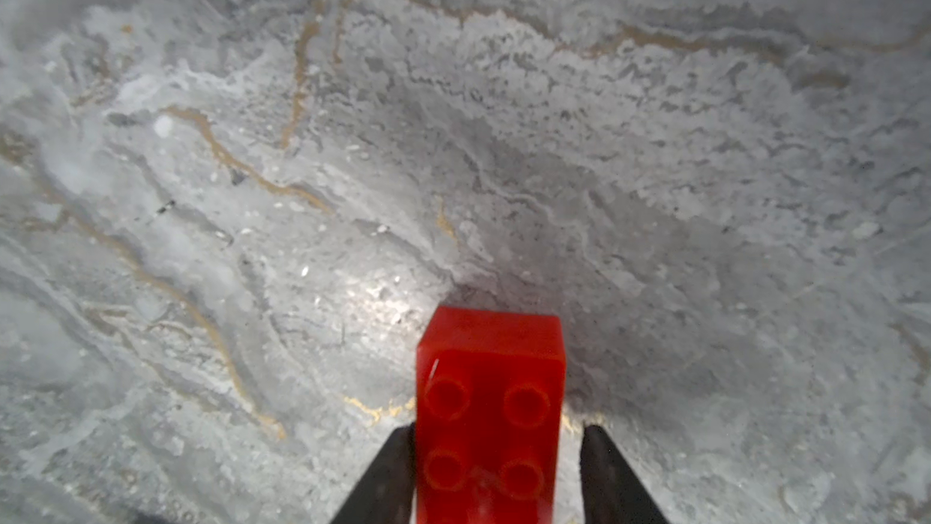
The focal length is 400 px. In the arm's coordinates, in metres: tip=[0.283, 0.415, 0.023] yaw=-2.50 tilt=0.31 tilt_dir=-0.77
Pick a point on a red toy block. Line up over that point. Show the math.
Red toy block: at (489, 358)
Going straight down, the gripper lands at: (504, 451)
Offset right in the picture ≈ -0.002 m
Offset up in the picture ≈ 0.027 m
Picture right, in the arm's axes = (cos(yaw), sin(yaw)) = (cos(-2.50), sin(-2.50)) = (-0.801, -0.598)
Picture up, in the arm's axes = (-sin(yaw), cos(yaw)) = (0.598, -0.801)
Move = offset right × picture right + offset up × picture up = -0.002 × (-0.801, -0.598) + 0.027 × (0.598, -0.801) = (0.018, -0.020) m
Goal = tip + move = (0.283, 0.415) + (0.018, -0.020) = (0.301, 0.395) m
Length of the move = √(0.018² + (-0.020)²) = 0.027 m
Lined up before moving (within 0.02 m)? 0.027 ≥ 0.02, so no
